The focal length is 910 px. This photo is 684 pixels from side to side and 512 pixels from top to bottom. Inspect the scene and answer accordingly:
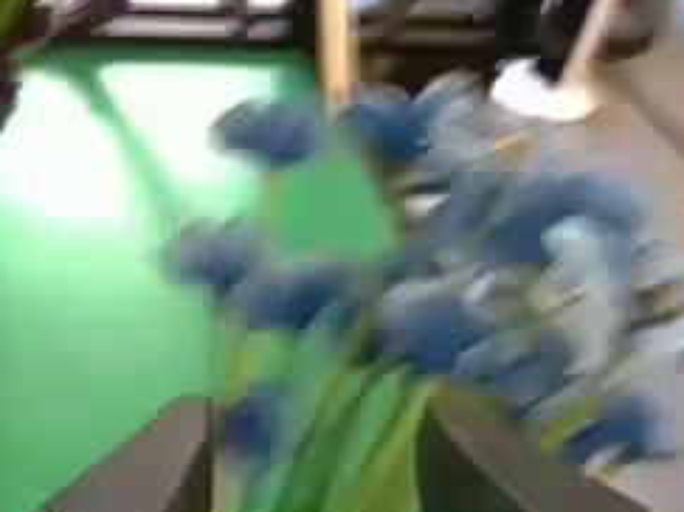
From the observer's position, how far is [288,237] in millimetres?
696

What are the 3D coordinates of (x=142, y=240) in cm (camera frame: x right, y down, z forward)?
(-14.6, -1.1, 64.9)

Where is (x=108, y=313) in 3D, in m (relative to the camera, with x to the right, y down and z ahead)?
(-0.154, 0.038, 0.584)

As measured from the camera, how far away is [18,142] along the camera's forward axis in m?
0.703

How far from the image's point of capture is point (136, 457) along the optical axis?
0.082 m

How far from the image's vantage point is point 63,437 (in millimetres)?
499

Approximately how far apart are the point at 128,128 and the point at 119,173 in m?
0.067

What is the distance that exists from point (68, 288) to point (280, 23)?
0.439 metres

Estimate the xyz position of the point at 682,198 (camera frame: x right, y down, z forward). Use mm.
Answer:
(885, -149, 2519)

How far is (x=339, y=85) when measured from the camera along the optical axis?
34.47 inches

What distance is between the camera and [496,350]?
178mm

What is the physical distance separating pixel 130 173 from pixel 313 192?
15.0cm

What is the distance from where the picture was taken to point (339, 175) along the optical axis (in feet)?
2.565

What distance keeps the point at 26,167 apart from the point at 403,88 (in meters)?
0.456

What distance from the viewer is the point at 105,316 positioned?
0.581 metres

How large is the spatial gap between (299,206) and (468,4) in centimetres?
38.7

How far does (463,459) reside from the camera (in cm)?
9.2
